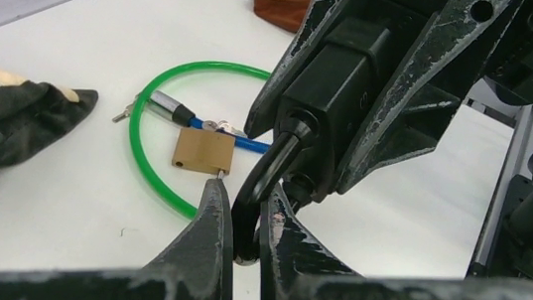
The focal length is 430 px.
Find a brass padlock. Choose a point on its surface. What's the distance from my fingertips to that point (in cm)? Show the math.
Where the fingertips would meet: at (251, 189), depth ≈ 14.9 cm
Brass padlock: at (204, 148), depth ≈ 50.1 cm
Ahead = object depth - fingertip depth = 50.1 - 14.9 = 35.2 cm
Right of the fingertips ≈ -5.9 cm
Down from the fingertips ≈ -0.4 cm
Distance = √(ahead² + right² + down²) = √(35.2² + (-5.9)² + (-0.4)²) = 35.7 cm
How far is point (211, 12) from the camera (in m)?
0.76
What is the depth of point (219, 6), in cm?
77.7
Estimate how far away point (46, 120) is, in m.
0.48
